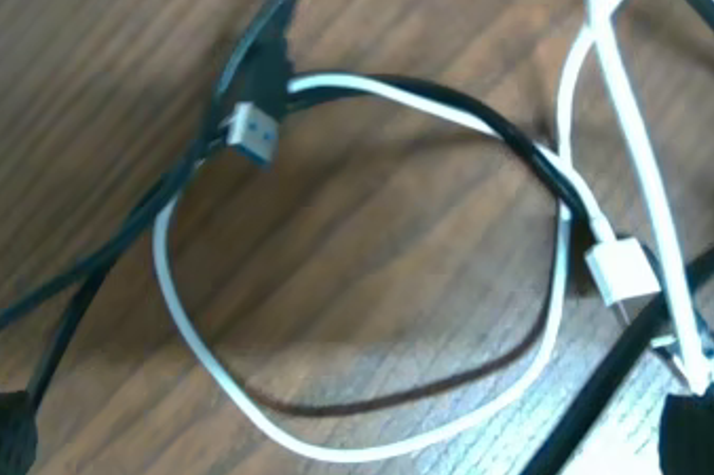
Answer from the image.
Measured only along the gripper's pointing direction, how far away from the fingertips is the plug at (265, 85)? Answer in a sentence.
Along the tool axis, the plug at (265, 85) sits beyond the tool tip by 102 mm.
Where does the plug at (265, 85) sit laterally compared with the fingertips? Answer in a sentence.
In the left-right direction, the plug at (265, 85) is displaced from the claw by 22 mm left.
